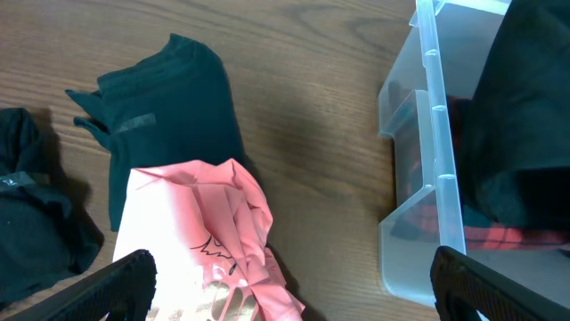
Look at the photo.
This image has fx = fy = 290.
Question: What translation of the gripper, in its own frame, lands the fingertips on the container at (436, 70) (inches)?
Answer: Right: 3.9 inches, up: 1.6 inches, forward: 5.0 inches

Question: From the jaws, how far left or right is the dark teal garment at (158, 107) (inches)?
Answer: Left: 4.9 inches

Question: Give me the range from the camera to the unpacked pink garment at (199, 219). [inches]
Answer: About 8.4 inches

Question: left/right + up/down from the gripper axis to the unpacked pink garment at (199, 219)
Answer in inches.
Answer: Left: 2.5 inches, down: 2.4 inches

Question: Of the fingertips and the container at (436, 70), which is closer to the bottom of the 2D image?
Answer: The fingertips

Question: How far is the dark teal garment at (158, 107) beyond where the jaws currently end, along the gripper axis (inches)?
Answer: About 8.1 inches

